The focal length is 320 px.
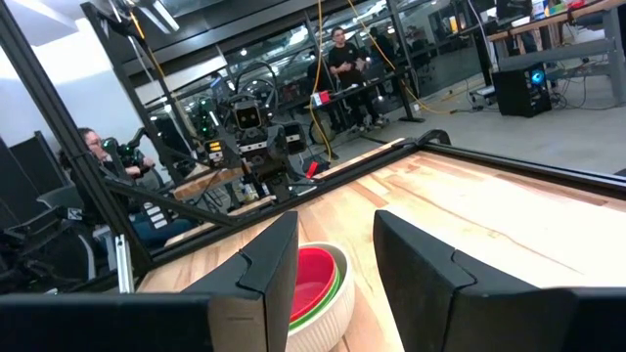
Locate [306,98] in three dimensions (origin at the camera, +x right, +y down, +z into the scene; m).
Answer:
(-0.072, -0.987, 4.074)

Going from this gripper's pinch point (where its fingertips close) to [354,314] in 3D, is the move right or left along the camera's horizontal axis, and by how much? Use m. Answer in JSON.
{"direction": "right", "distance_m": 0.038}

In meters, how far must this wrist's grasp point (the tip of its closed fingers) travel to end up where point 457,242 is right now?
0.361

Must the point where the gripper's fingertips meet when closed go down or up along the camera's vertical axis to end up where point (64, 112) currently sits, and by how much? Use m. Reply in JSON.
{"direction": "up", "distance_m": 0.149}

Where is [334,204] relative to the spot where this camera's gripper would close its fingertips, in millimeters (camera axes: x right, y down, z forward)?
(37, 45, 588)

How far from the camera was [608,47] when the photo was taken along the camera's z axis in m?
2.449

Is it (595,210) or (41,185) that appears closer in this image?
(595,210)

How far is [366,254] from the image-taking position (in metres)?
0.470

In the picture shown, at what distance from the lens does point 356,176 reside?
797 millimetres

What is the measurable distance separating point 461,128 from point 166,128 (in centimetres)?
296.2

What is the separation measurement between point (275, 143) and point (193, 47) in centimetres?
353.3

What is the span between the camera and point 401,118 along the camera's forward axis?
4501mm

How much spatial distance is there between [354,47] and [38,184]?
139.40 inches

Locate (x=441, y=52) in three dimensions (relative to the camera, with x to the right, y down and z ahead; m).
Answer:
(1.740, -1.660, 4.271)

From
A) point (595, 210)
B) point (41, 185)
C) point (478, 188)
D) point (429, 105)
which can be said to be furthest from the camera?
point (429, 105)

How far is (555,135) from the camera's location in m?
2.384

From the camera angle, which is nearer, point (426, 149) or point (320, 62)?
point (426, 149)

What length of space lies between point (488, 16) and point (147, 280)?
4.030 m

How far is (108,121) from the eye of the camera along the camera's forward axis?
3.123 m

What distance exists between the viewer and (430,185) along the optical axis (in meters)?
0.603

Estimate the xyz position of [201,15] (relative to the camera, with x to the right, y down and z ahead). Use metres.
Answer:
(-1.245, -1.811, 3.576)

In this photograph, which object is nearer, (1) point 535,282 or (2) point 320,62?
(1) point 535,282

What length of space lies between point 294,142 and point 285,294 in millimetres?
533

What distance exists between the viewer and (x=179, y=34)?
11.609 feet

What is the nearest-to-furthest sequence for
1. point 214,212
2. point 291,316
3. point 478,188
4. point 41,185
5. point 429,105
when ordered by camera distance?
1. point 291,316
2. point 478,188
3. point 214,212
4. point 41,185
5. point 429,105

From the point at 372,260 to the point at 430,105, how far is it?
448.0cm

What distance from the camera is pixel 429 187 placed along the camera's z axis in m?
0.596
